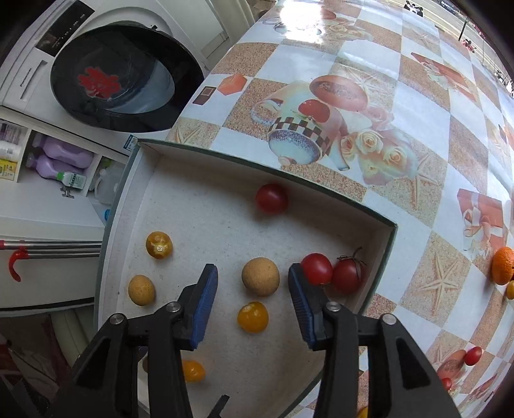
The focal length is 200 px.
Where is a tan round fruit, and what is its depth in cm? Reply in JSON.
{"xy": [261, 277], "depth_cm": 11.8}
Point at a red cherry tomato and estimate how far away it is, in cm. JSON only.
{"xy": [316, 266], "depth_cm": 11.2}
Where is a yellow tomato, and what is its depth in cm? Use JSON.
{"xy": [252, 317], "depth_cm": 11.9}
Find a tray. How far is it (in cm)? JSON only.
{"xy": [195, 195], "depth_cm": 15.9}
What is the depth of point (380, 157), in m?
0.12
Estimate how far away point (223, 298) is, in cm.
14.3
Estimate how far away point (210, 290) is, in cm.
10.1
